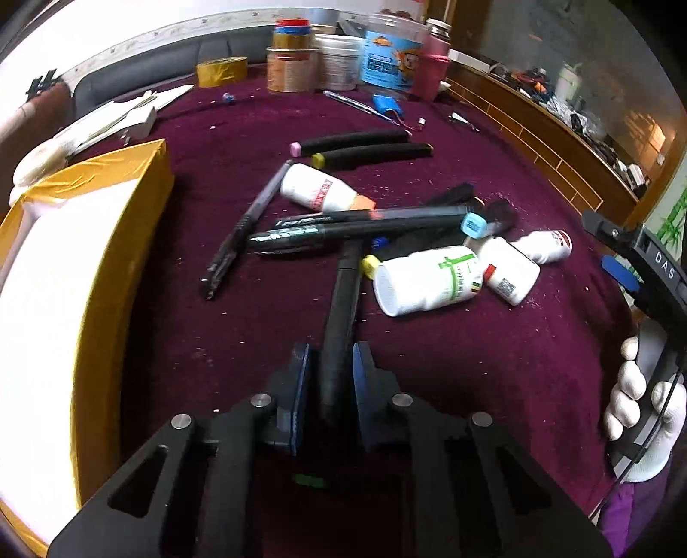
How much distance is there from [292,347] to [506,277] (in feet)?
0.455

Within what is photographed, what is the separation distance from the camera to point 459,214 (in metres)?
0.165

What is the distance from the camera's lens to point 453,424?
62 millimetres

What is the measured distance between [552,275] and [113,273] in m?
0.340

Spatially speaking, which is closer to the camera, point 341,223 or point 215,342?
point 215,342

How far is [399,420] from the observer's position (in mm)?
68

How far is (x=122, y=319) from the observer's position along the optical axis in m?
0.110

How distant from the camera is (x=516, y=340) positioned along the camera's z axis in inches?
5.78

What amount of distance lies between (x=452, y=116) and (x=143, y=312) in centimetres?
50.5

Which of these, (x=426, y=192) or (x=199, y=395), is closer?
(x=199, y=395)

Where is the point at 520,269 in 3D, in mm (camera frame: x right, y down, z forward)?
(123, -9, 140)

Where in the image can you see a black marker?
(341, 309)

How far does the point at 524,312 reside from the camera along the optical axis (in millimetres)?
160

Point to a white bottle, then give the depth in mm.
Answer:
(430, 279), 129 mm

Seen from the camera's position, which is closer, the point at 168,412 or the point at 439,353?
the point at 168,412

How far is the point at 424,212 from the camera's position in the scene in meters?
0.163

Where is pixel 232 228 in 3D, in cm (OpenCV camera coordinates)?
(-6.7, -3.7, 17.2)

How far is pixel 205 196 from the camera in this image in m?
0.188

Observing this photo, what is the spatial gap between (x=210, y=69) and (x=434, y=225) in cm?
51.9
